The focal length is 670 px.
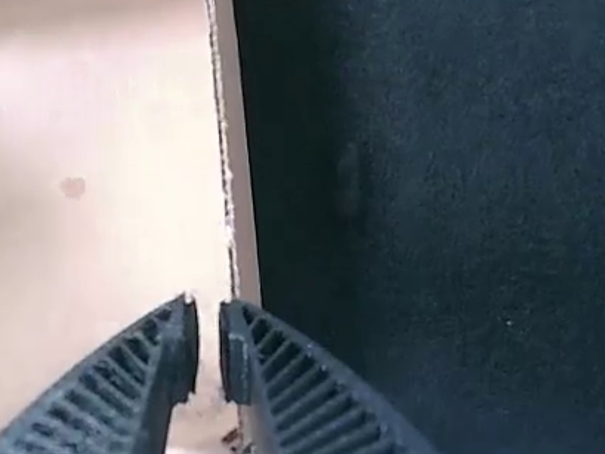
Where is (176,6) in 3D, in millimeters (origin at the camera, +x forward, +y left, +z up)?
(200, 38, 66)

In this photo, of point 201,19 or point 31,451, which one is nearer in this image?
point 31,451

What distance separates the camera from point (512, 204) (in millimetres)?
181

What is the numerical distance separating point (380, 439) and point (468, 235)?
3.77 inches

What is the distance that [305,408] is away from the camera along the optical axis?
0.333ft

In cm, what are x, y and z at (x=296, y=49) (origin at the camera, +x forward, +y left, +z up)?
(19.5, 0.2, 5.1)

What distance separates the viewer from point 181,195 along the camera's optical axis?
0.190 m

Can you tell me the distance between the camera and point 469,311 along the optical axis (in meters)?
0.177

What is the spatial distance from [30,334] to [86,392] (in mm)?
100

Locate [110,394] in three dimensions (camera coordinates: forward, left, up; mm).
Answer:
(100, 29, -25)

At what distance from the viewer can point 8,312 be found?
7.48 inches

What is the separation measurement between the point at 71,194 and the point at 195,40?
5.8cm

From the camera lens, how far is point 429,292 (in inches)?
7.06

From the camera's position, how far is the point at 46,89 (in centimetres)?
20.1

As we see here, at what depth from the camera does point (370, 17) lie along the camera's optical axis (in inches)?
7.64

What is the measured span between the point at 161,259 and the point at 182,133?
3.7cm

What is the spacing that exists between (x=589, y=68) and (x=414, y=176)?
0.174 ft

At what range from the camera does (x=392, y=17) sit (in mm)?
193

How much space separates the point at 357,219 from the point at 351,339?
3.2 cm

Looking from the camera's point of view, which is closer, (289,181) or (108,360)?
(108,360)

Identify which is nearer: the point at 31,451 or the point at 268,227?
the point at 31,451
